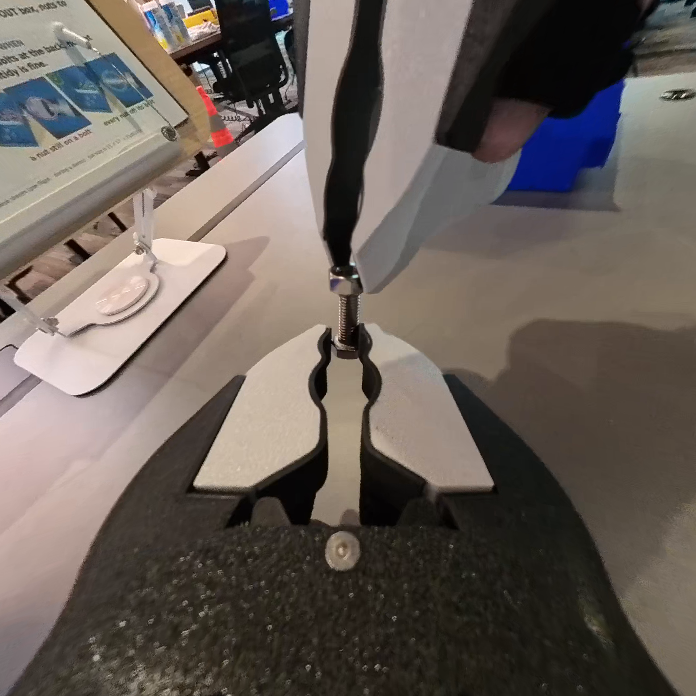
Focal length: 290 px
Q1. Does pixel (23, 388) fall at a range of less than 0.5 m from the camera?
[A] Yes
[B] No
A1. A

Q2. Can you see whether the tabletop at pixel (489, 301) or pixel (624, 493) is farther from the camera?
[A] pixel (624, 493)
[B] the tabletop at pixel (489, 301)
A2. B

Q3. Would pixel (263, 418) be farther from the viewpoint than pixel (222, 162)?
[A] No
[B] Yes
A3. A

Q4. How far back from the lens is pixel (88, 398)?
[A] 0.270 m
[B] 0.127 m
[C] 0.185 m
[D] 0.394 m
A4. A

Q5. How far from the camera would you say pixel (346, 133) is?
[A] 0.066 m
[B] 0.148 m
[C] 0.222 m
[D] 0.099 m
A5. D

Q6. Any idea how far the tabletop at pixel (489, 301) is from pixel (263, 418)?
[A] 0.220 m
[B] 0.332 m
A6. A

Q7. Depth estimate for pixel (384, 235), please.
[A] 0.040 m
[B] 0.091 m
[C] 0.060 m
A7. B

